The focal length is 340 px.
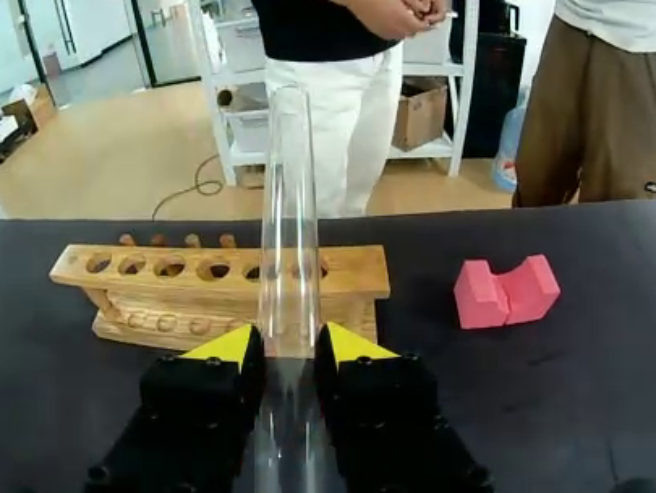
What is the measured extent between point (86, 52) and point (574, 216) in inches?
180.64

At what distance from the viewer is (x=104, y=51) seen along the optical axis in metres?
3.090

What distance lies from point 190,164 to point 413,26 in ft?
5.602

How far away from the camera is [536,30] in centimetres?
142.3

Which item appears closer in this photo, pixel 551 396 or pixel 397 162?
pixel 551 396

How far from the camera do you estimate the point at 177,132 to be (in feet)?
7.032

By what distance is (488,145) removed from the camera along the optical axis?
5.548ft

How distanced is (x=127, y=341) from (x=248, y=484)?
0.156 m

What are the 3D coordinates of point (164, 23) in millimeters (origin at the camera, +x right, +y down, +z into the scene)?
(-1544, -2095, 2478)

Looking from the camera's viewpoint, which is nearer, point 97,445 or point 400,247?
point 97,445

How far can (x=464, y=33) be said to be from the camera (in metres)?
1.218

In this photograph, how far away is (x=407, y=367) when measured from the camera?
0.271 ft

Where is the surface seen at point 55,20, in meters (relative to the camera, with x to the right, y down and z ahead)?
(-3.242, -2.605, 2.419)

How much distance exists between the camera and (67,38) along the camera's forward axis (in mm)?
2601

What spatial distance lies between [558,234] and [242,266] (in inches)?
13.22

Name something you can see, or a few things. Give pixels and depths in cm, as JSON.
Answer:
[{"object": "pink notched foam block", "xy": [507, 289], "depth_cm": 26.0}]

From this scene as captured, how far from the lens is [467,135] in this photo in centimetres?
165.5

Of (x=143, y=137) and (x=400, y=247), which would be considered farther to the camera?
(x=143, y=137)
